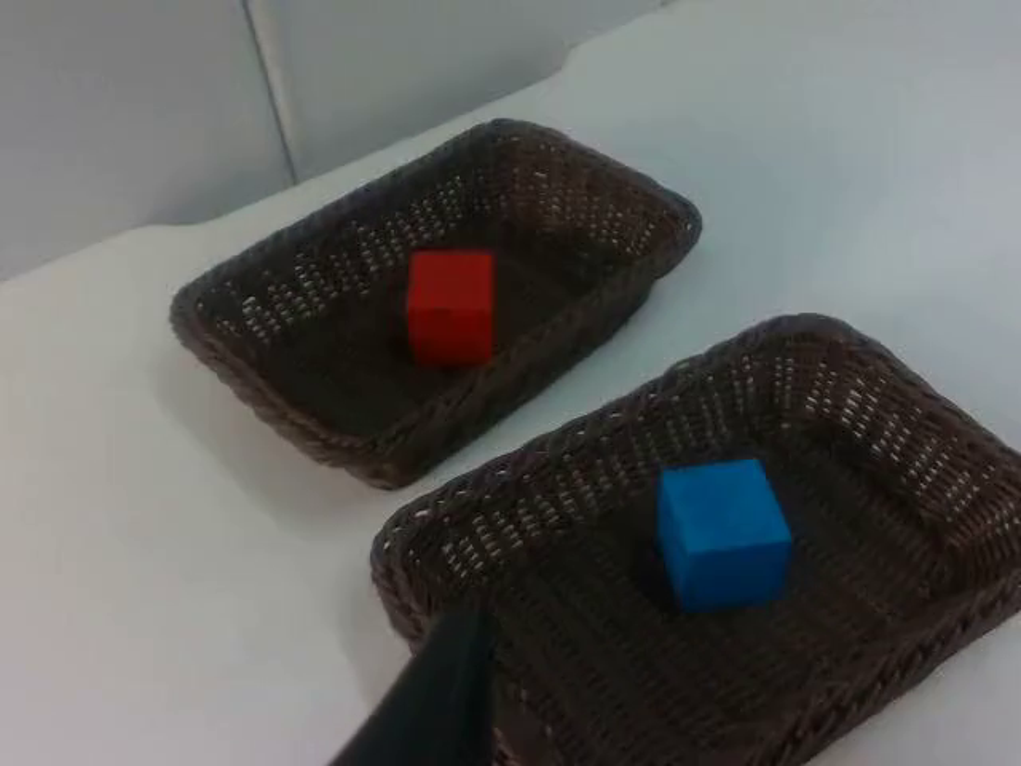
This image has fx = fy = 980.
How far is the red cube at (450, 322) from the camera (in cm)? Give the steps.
Physical size ≈ 6.8 cm
Edges: (450, 251), (450, 364)
Size in the image = 364 - 251 = 113 px
Distance = focal length × physical size / size in the image = 980 × 6.8 / 113 = 59.0 cm
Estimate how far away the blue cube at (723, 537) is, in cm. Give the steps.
Physical size ≈ 6.9 cm
Edges: (714, 465), (733, 606)
Size in the image = √((733 - 714)² + (606 - 465)²) = 142 px
Distance = focal length × physical size / size in the image = 980 × 6.9 / 142 = 47.6 cm
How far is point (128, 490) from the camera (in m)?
0.565
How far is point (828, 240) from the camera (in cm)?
69.3
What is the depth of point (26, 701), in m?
0.475
